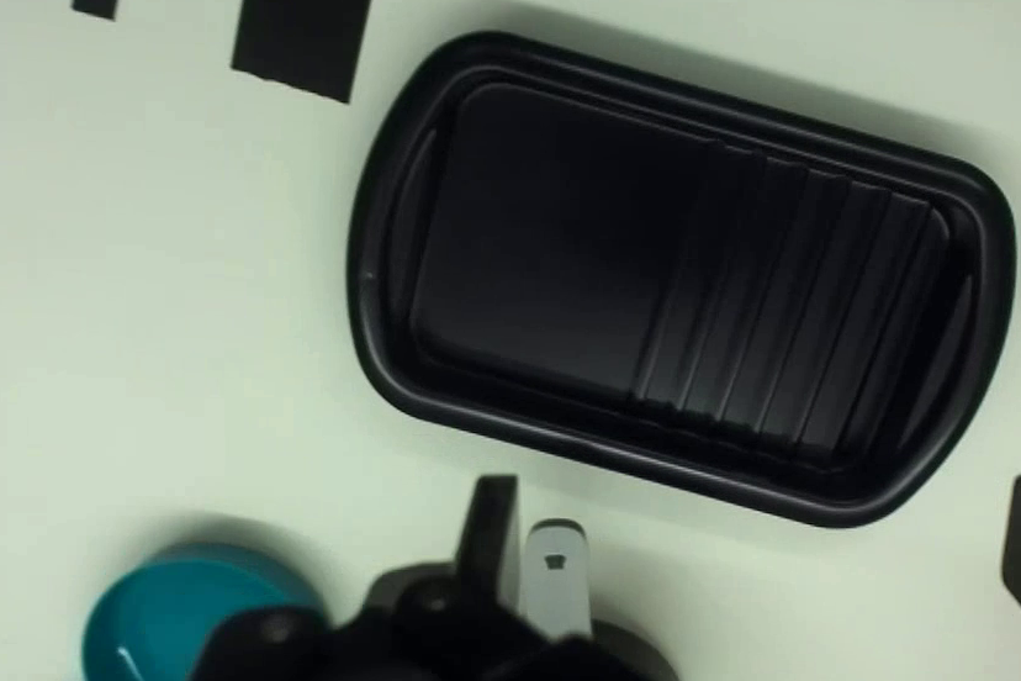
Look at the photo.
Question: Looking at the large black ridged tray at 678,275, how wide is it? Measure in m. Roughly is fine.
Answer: 0.15 m

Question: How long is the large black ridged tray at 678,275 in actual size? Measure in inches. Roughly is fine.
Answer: 10 in

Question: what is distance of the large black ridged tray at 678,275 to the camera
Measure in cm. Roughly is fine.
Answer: 37 cm

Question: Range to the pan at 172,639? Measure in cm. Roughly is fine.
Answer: 44 cm

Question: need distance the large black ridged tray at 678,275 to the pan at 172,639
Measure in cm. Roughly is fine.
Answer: 30 cm

